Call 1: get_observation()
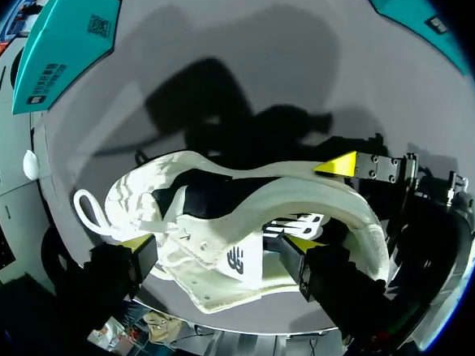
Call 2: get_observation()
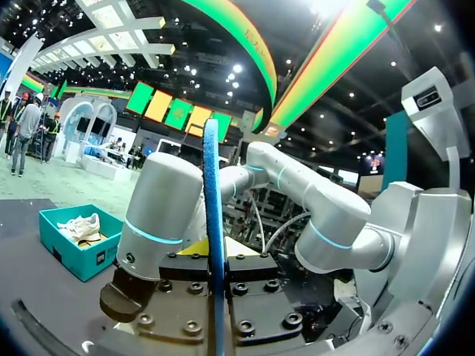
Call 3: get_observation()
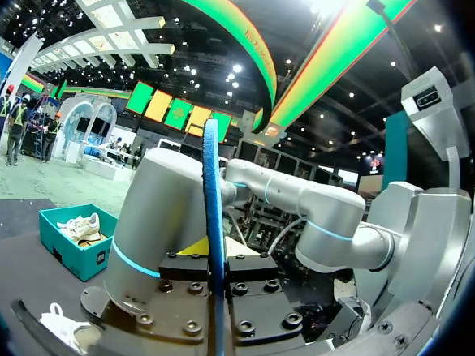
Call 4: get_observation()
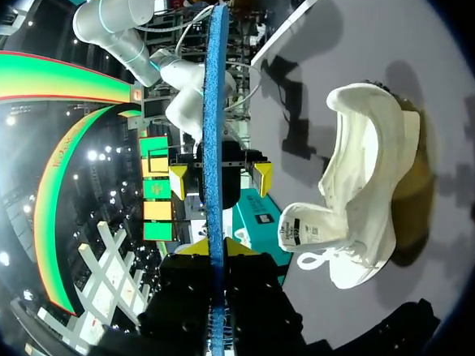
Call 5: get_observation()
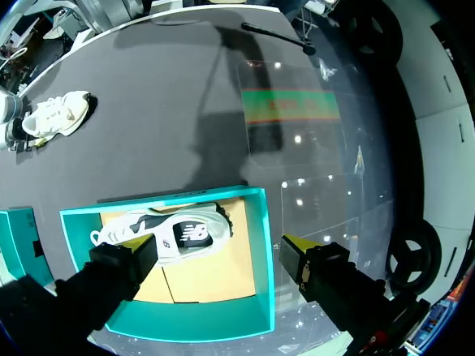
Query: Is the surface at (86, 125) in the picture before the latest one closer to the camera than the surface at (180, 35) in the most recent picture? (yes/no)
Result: no
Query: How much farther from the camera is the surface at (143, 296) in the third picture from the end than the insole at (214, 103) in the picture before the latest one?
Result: 5.6 cm
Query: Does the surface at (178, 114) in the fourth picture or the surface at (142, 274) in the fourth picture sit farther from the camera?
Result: the surface at (142, 274) in the fourth picture
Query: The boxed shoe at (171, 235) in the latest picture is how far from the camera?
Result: 24.9 cm
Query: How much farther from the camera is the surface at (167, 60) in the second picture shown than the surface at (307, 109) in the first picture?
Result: 476.4 cm
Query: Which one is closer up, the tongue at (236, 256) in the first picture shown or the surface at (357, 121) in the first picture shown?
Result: the tongue at (236, 256) in the first picture shown
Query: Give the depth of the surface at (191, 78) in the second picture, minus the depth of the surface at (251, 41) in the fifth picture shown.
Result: 543.6 cm
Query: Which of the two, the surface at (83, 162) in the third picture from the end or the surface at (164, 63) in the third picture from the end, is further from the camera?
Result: the surface at (164, 63) in the third picture from the end
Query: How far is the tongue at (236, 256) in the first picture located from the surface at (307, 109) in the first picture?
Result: 14.3 cm
